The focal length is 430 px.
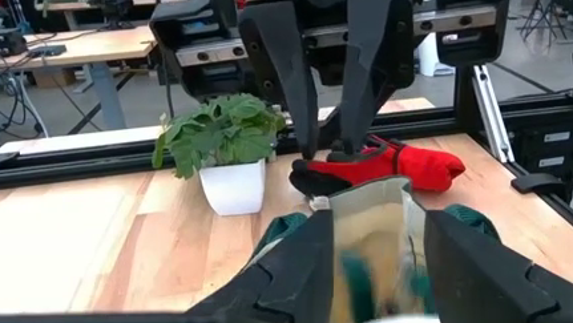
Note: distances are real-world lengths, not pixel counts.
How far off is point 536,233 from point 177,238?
38.2cm

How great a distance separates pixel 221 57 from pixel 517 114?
22.84 inches

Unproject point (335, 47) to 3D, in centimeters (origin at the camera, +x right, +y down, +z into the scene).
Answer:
(2.7, -6.1, 22.9)

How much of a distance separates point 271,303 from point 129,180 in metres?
0.605

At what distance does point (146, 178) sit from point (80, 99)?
334.3 centimetres

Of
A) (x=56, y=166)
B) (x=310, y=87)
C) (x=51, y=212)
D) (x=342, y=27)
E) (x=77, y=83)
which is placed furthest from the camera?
(x=77, y=83)

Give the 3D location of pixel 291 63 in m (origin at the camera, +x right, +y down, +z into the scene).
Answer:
(0.003, -0.046, 0.203)

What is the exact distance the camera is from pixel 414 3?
0.706 ft

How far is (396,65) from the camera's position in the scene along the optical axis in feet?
0.710

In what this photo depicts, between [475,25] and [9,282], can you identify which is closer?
[475,25]

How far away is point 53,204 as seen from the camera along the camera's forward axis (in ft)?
1.941

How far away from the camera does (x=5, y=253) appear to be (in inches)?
19.71

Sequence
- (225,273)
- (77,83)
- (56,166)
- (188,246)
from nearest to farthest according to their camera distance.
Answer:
(225,273) → (188,246) → (56,166) → (77,83)

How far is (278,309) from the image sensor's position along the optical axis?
62mm

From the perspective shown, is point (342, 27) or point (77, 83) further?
point (77, 83)

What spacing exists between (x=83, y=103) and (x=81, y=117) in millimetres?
333

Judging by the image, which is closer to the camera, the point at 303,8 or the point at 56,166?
the point at 303,8

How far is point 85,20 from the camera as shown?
3838 millimetres

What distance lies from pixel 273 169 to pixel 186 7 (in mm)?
391

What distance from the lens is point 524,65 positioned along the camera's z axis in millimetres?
3362

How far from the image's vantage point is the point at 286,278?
0.234 feet

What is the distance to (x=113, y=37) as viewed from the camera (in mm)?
2172

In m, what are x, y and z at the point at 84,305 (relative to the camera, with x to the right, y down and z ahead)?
(-0.179, 0.129, 0.411)
